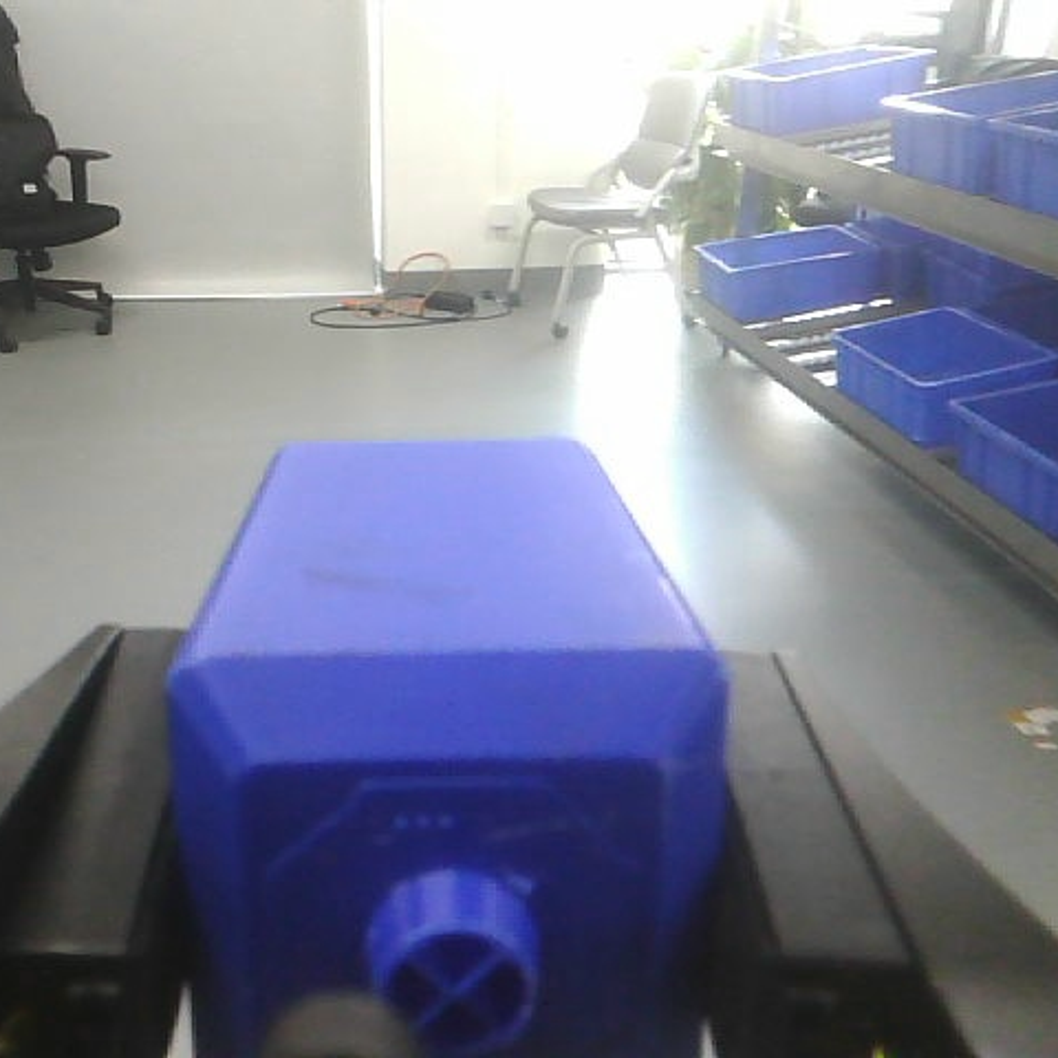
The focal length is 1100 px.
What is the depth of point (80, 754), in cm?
9.4
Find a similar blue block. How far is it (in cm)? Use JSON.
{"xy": [450, 688], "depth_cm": 8.0}
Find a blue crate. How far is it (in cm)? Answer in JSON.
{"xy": [931, 353], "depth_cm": 256.5}
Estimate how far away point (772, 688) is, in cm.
10.0
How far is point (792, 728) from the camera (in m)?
0.094
